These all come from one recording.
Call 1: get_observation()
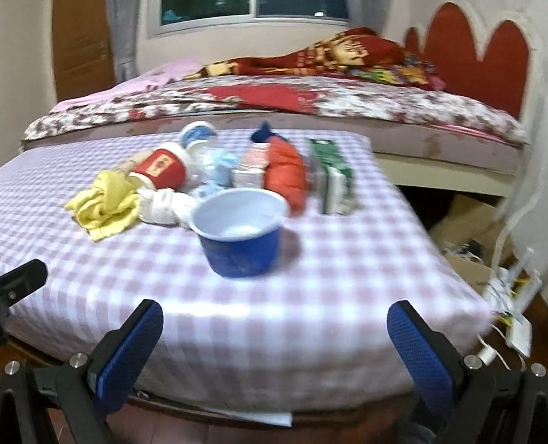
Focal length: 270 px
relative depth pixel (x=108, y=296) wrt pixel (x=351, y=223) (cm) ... -8.7
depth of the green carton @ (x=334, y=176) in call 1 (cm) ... 28.5
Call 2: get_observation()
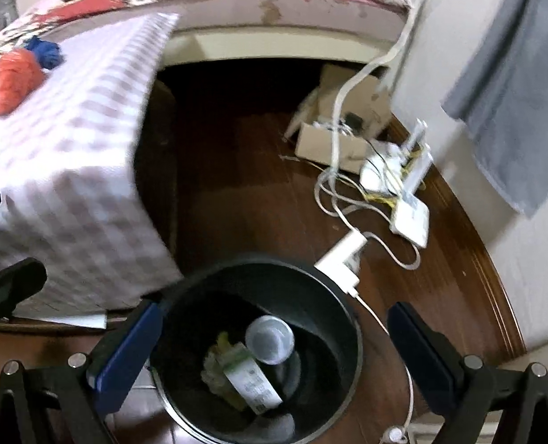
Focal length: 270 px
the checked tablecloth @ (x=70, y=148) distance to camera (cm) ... 14.4
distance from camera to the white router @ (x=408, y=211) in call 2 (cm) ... 64.7
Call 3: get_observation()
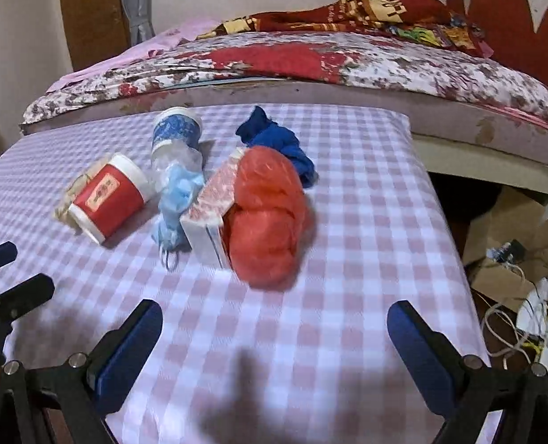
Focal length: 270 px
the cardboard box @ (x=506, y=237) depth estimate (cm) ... 66.9
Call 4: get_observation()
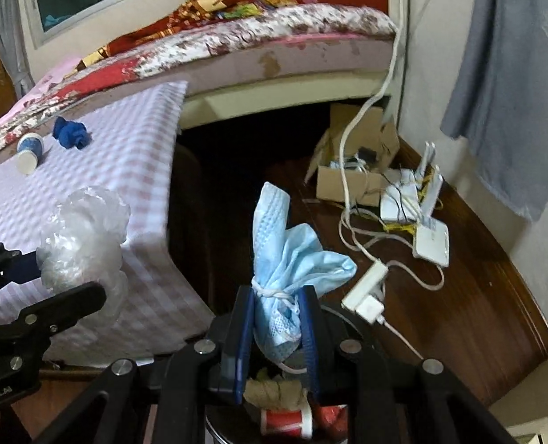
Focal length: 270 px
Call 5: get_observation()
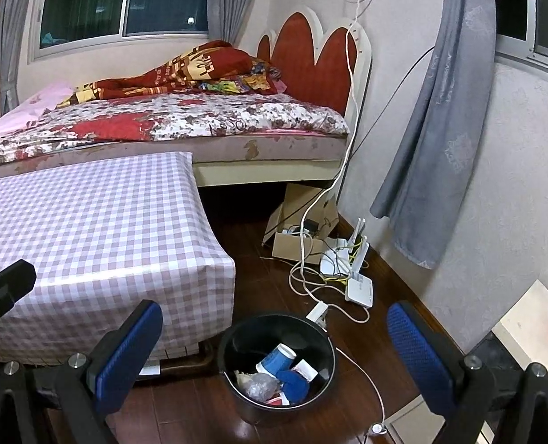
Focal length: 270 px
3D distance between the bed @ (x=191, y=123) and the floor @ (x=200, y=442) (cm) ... 95.4
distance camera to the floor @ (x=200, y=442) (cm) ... 48.0
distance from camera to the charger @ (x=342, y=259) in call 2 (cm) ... 53.6
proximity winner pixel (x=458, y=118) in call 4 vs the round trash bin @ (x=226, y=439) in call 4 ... round trash bin @ (x=226, y=439) in call 4
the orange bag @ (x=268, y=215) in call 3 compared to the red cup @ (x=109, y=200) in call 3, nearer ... orange bag
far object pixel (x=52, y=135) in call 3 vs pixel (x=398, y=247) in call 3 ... pixel (x=52, y=135) in call 3
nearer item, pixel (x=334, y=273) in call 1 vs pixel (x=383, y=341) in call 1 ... pixel (x=383, y=341) in call 1
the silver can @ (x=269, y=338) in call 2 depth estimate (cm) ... 46.7
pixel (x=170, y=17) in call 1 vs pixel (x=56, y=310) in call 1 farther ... pixel (x=170, y=17) in call 1
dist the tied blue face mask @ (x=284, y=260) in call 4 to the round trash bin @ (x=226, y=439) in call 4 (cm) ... 27.1
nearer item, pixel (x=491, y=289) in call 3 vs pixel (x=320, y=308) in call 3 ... pixel (x=320, y=308) in call 3
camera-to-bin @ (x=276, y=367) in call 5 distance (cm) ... 57.2
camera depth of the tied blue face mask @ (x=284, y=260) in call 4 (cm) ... 11.9
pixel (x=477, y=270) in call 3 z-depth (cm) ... 59.5
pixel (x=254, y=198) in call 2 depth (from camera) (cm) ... 69.0
